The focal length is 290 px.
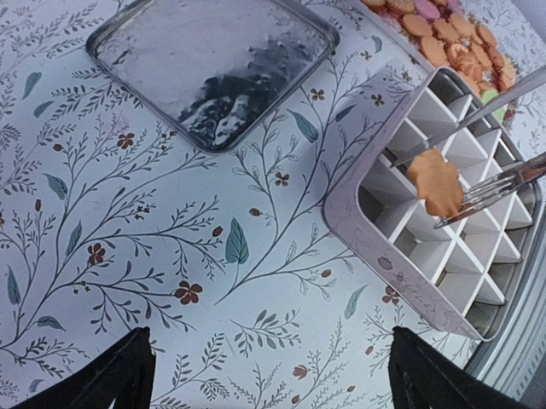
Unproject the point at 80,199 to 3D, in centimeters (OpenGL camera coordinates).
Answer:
(-14.7, 0.1, -19.2)

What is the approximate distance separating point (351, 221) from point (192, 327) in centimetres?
13.3

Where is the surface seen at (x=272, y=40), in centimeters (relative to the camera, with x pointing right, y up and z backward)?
(0.2, 15.0, -24.4)

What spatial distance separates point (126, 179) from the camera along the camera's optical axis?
7.95 inches

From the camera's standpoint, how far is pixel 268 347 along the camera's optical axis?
0.646 ft

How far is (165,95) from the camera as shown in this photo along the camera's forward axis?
0.712 feet

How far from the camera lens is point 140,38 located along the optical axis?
22.4cm

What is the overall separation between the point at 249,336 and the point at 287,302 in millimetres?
38

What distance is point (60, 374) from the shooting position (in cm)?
16.1

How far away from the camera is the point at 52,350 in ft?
0.54

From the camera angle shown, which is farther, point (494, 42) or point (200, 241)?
point (494, 42)

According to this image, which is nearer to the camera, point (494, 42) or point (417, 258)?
point (417, 258)

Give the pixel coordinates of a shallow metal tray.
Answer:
(213, 68)

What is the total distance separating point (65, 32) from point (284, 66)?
0.764 feet

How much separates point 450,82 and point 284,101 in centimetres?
16.3

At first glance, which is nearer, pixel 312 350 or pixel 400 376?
pixel 400 376

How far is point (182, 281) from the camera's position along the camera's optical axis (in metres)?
0.20

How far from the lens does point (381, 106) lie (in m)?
0.26
